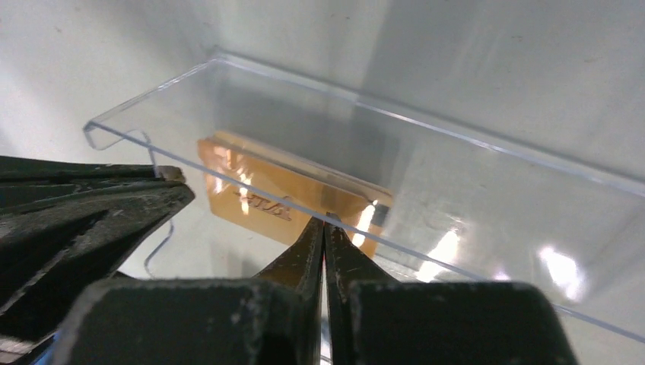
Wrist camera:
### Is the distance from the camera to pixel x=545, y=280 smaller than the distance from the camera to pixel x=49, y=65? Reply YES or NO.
YES

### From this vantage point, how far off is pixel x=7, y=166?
About 4.4 inches

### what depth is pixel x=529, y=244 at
About 5.6 inches

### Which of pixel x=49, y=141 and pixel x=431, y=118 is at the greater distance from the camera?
Pixel x=49, y=141

